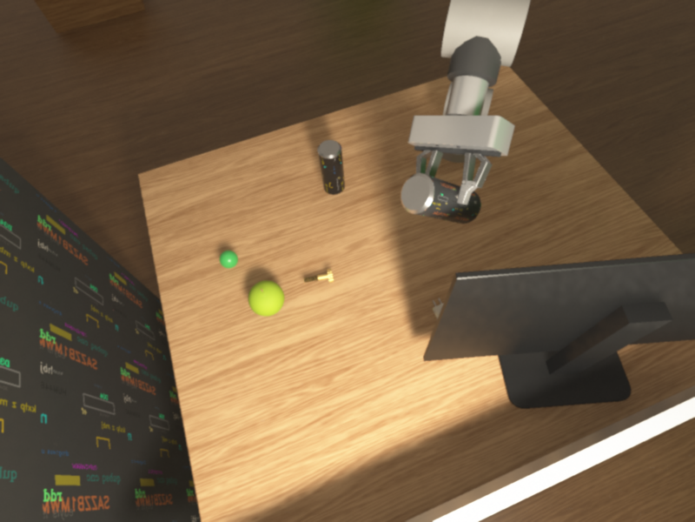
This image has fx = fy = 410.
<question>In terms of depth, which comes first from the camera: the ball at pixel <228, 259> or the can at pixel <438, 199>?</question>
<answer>can</answer>
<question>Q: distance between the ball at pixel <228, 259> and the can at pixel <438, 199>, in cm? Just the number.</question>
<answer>52</answer>
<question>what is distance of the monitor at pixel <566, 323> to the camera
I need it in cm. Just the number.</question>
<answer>59</answer>
